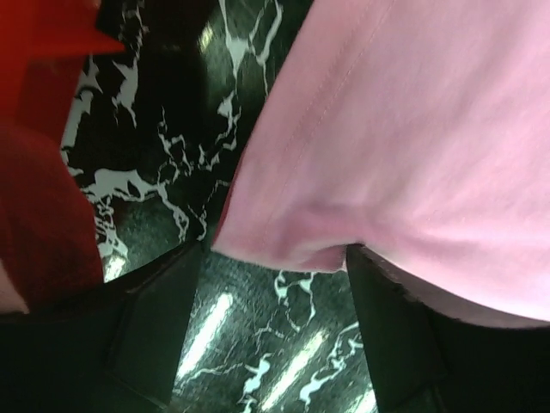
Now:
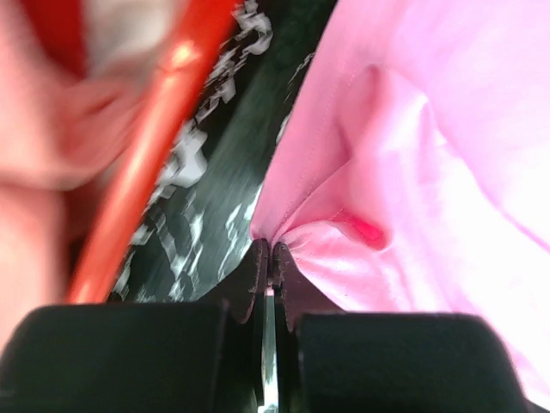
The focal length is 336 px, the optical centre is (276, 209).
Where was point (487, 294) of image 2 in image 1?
out of view
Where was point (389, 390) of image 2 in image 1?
on the gripper
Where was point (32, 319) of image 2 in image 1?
on the gripper
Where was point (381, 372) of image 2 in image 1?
on the gripper
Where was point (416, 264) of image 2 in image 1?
out of view
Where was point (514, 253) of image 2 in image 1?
out of view
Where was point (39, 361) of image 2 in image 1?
on the gripper
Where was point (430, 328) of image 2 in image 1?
on the gripper
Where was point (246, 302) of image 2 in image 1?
on the gripper
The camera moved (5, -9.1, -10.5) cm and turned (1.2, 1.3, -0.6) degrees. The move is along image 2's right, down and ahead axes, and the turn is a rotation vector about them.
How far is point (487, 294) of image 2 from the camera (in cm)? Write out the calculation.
Same point in image 1: out of view, so can't triangulate
Estimated depth ≈ 22.5 cm
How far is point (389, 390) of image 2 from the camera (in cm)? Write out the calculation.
Same point in image 1: it moves with the camera, so can't triangulate
Estimated depth ≈ 3.4 cm
